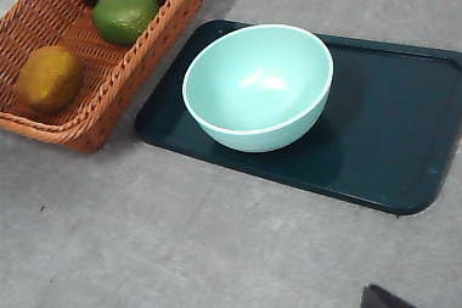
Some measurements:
[INFO] the fruit at column 50, row 78 real width (mm): 59
[INFO] less depth (the tray at column 400, row 127 vs the basket at column 10, row 40): tray
[INFO] the bowl at column 258, row 85 observed depth (mm): 492
